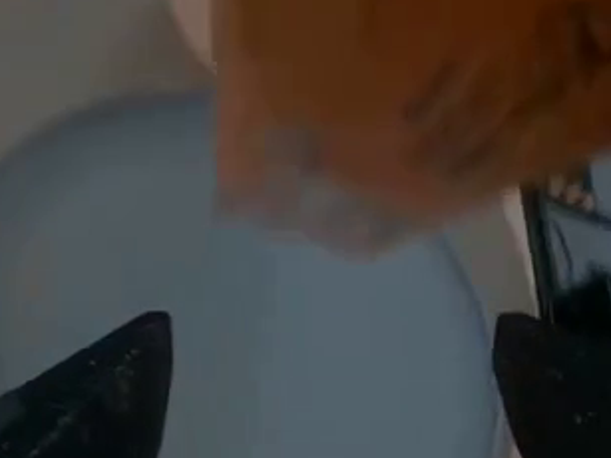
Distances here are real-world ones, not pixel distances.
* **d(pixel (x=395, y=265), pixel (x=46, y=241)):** 0.184 meters
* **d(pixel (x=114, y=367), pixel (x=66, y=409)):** 0.011 meters
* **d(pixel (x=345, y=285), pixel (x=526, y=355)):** 0.248 meters
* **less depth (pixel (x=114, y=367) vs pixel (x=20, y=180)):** pixel (x=114, y=367)
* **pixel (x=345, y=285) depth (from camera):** 0.344 meters
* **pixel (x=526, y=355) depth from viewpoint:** 0.097 meters
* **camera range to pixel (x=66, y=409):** 0.069 meters
